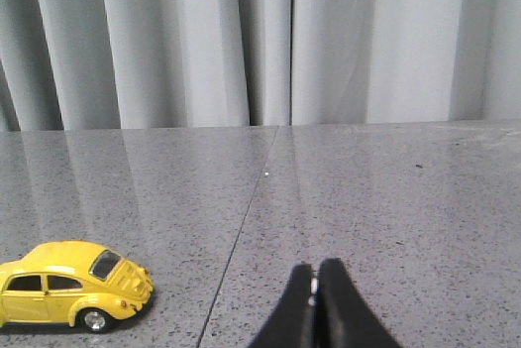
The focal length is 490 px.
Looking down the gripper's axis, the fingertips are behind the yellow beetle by 5.3 inches.
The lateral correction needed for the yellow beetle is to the left.
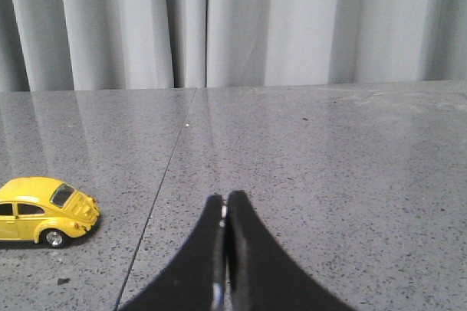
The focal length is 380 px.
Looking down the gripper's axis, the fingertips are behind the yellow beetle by 5.3 inches.
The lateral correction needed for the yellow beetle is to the left.
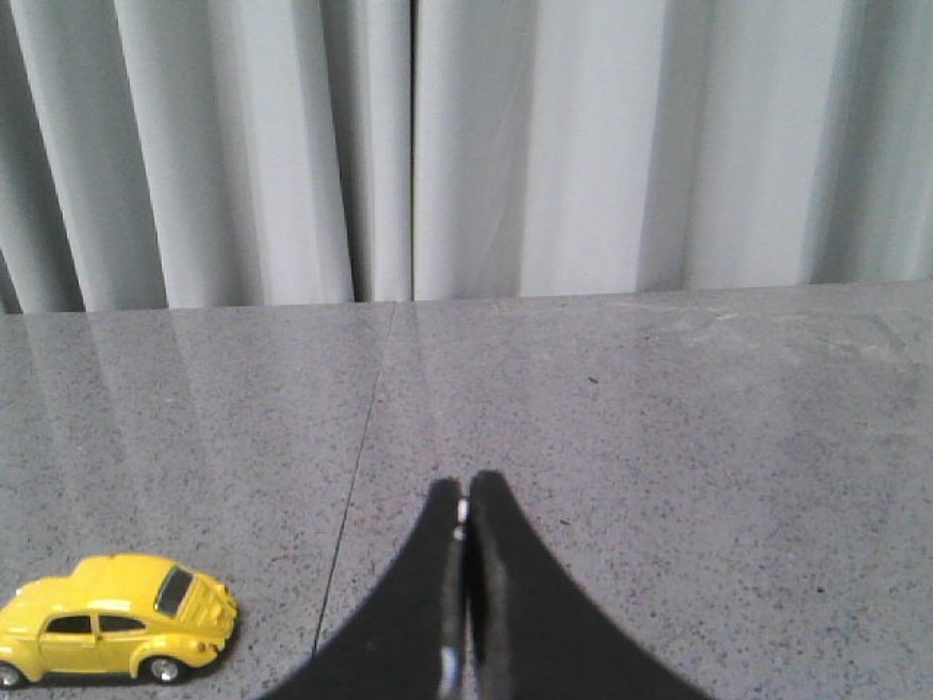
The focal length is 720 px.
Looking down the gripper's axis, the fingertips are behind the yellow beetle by 5.7 inches.
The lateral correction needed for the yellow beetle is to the left.
